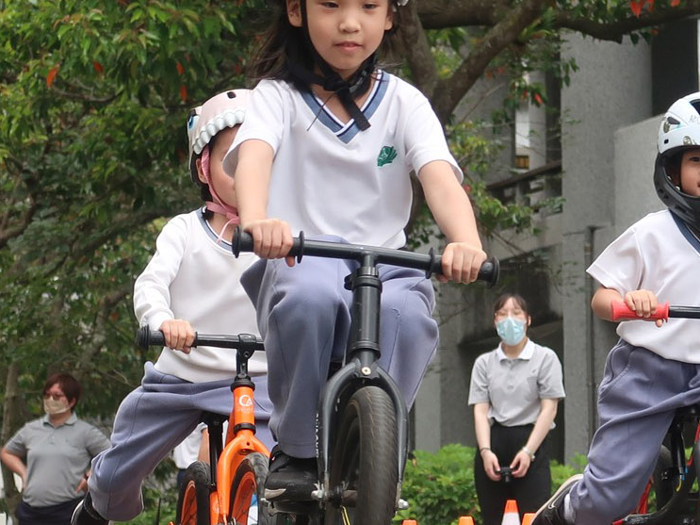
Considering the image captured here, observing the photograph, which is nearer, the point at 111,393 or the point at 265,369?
the point at 265,369

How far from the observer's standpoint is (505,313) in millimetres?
15358

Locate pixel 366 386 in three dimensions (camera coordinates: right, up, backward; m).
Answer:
(0.05, -0.34, -7.17)

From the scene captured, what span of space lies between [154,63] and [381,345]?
9489 millimetres

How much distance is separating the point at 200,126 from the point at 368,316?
7.53 feet

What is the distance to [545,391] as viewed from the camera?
593 inches

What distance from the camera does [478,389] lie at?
50.1 feet

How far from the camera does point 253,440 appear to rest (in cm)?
834

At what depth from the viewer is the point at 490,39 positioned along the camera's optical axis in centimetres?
1770

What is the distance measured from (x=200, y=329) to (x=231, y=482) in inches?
69.0

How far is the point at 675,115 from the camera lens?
9161mm

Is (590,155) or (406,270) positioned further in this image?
(590,155)

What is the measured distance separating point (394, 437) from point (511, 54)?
14.7 meters

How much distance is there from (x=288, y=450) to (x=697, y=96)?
248cm

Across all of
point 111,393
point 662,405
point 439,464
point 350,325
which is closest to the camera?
point 350,325

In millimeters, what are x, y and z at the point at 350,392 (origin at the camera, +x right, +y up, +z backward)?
(-1, -358, -7245)

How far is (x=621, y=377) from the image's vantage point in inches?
354

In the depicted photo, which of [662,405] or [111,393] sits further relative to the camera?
[111,393]

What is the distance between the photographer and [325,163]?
779cm

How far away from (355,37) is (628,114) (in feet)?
76.8

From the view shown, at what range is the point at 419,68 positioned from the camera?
1713cm

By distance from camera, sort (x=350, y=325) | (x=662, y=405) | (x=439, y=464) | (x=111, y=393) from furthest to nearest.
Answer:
(x=111, y=393) > (x=439, y=464) > (x=662, y=405) > (x=350, y=325)

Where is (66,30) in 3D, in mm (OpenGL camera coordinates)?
(-1809, 1477, -16611)
